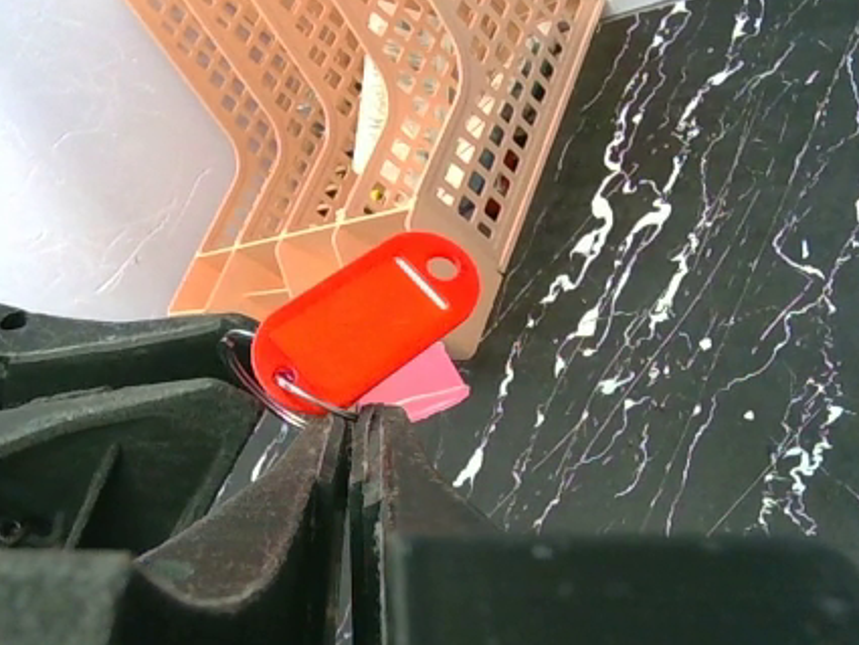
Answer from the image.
| true width of the red-headed key at (403, 296) | 2 centimetres |
| length estimate for the red-headed key at (403, 296) | 5 centimetres |
| measured depth of the red-headed key at (403, 296) | 15 centimetres |
| the pink tag at (425, 387) depth (from camera) | 16 centimetres |
